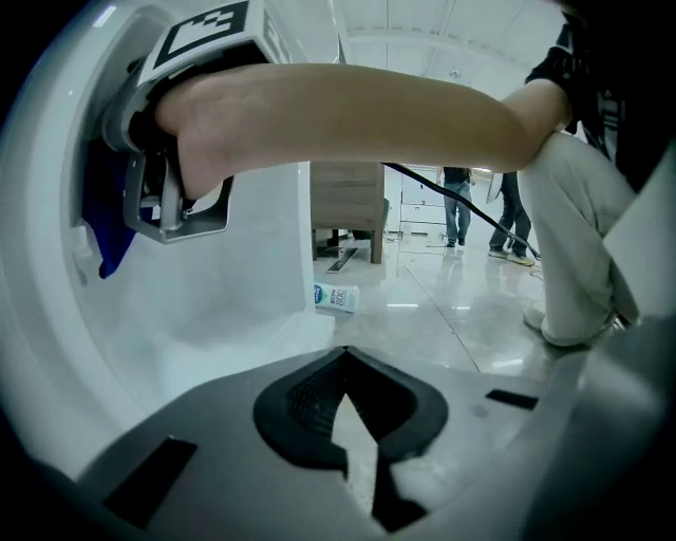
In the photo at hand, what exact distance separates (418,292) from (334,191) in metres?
0.672

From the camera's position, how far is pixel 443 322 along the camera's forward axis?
0.325 m

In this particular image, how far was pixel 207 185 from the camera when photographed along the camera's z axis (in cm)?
7.1

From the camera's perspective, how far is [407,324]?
332mm

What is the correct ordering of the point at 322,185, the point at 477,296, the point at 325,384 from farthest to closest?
the point at 322,185
the point at 477,296
the point at 325,384

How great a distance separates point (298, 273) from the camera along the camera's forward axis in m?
0.243

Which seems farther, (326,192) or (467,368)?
(326,192)

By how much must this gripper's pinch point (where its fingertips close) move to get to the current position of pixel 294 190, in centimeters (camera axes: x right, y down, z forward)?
(-7.2, -16.5, 9.8)

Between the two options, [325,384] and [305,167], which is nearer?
[325,384]

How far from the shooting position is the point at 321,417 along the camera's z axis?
0.226 ft

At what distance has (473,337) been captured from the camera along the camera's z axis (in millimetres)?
260

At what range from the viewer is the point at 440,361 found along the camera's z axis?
0.220m

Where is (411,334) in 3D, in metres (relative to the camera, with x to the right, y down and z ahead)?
(0.148, 0.134, 0.299)

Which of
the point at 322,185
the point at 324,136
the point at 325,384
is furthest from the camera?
the point at 322,185

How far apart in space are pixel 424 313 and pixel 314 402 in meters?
0.386

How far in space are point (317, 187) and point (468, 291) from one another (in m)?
0.876

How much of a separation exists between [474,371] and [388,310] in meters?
0.241

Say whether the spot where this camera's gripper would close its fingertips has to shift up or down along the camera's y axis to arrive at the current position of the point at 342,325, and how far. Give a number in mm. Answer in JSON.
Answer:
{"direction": "down", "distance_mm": 71}

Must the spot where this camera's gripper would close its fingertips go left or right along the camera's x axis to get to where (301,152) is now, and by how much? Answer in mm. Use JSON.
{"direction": "left", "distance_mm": 24}

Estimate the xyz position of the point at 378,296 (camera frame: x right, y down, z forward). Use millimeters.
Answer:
(121, 83, 483)

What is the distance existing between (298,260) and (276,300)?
0.258ft

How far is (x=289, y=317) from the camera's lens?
25.4cm

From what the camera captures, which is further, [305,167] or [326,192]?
[326,192]

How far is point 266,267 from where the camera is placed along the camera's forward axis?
0.237 metres

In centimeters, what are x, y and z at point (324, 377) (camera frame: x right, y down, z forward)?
(-0.8, 5.8, 7.6)

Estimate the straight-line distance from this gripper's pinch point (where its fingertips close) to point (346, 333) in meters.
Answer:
0.219

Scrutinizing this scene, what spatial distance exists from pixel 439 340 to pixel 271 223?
368 mm
